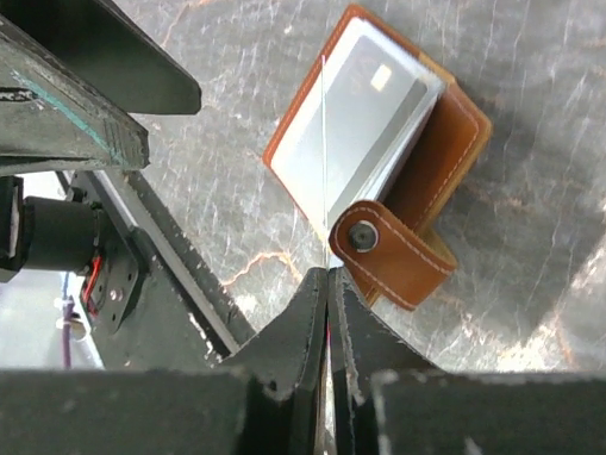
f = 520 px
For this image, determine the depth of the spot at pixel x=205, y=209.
36.5 cm from the camera.
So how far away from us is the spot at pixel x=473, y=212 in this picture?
I'd say 20.8 cm.
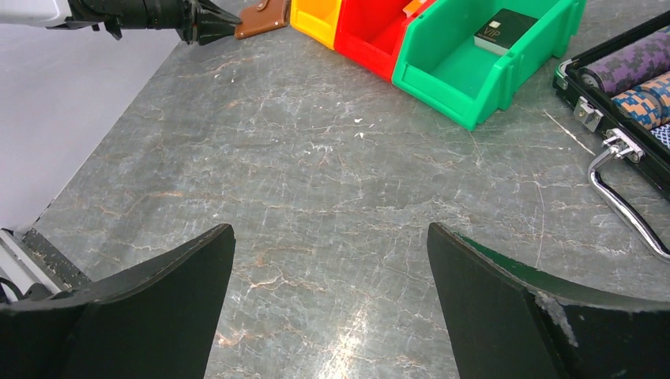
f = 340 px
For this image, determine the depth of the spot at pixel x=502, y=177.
34.1 cm from the camera.
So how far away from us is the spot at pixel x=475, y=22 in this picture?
I'd say 42.1 cm.
